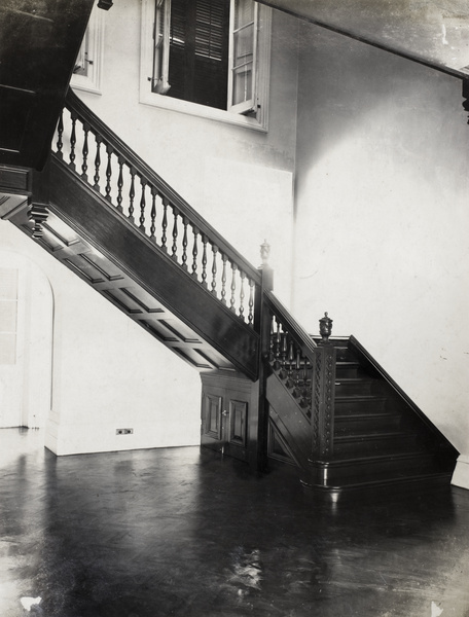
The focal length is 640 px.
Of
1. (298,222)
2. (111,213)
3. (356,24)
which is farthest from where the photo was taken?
(298,222)

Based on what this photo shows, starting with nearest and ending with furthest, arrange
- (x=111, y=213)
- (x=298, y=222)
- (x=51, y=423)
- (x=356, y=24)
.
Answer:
(x=356, y=24)
(x=111, y=213)
(x=51, y=423)
(x=298, y=222)

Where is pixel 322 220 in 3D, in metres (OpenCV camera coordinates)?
(1.13, -1.13, 8.20)

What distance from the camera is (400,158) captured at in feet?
23.0

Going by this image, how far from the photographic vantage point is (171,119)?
7.82 m

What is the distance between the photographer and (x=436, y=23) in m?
3.71

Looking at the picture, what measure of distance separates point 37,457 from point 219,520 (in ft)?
9.53

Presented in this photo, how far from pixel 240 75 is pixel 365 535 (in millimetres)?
6297

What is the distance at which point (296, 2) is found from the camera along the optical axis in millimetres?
3396

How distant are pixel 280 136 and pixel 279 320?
130 inches

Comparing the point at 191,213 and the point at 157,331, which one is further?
the point at 157,331

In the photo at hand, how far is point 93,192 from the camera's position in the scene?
558cm

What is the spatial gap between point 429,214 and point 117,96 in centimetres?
381

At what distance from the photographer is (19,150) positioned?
194 inches

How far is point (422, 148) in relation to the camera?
6.76 meters

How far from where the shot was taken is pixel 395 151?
7.07 metres

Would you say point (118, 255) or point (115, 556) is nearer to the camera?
point (115, 556)

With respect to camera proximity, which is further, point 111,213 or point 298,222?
point 298,222

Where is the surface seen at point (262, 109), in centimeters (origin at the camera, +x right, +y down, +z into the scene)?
(38, -265, 846)

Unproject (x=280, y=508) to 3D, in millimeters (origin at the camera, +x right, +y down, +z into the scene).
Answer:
(370, 1617, 5145)

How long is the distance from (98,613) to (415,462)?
12.9 ft

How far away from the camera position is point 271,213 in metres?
8.51

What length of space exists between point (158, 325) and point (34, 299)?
2.61 metres
